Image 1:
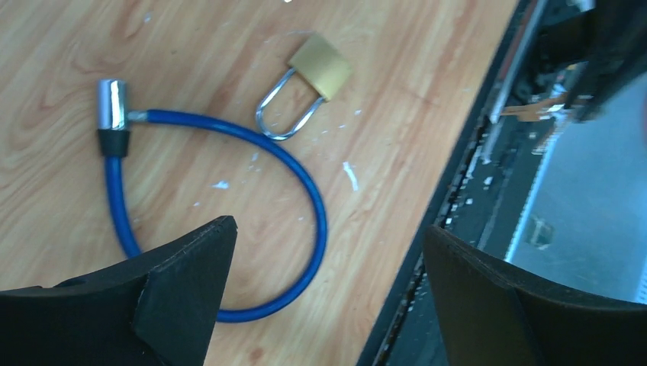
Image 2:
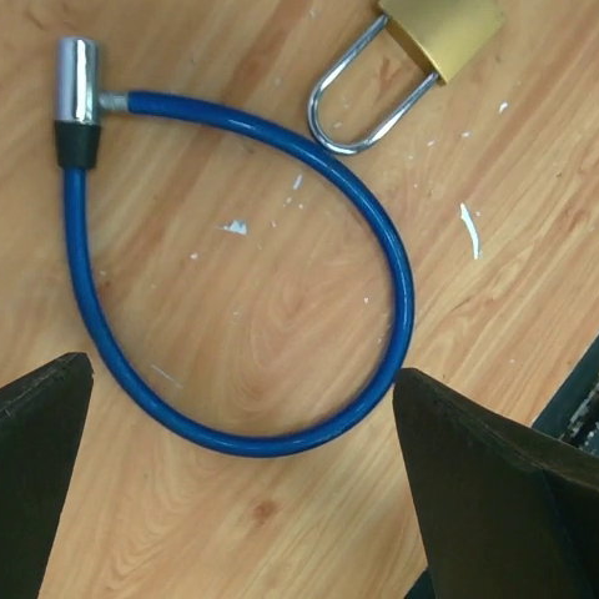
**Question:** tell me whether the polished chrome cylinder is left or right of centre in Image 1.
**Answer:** Left.

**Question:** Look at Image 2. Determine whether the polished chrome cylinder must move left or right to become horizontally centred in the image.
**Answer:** Right.

